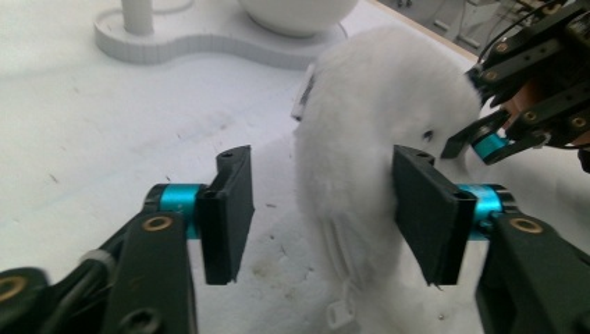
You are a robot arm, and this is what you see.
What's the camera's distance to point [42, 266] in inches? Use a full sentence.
Looking through the camera, point [42, 266] is about 4.7 inches away.
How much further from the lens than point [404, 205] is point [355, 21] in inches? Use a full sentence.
Measured from the camera, point [355, 21] sits behind point [404, 205] by 13.1 inches.
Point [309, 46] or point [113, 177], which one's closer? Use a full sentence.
Between point [113, 177] and point [309, 46], the lens is nearest to point [113, 177].
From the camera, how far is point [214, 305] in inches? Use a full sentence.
The depth at point [214, 305] is 5.0 inches.
